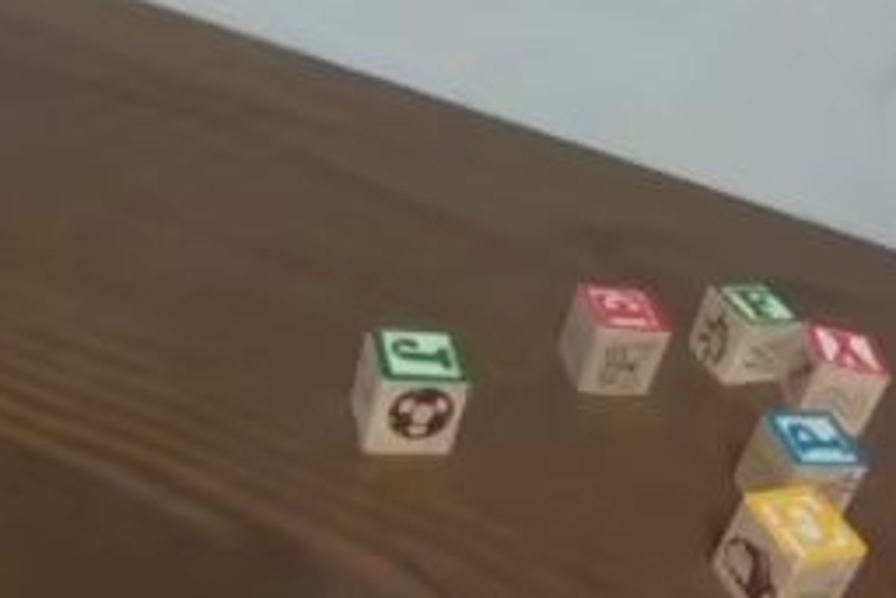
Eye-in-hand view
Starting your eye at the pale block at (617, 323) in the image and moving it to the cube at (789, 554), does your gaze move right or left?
right
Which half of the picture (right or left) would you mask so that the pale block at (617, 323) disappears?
right
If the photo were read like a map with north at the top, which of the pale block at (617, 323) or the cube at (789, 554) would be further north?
the pale block
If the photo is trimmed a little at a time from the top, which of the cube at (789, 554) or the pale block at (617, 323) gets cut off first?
the pale block
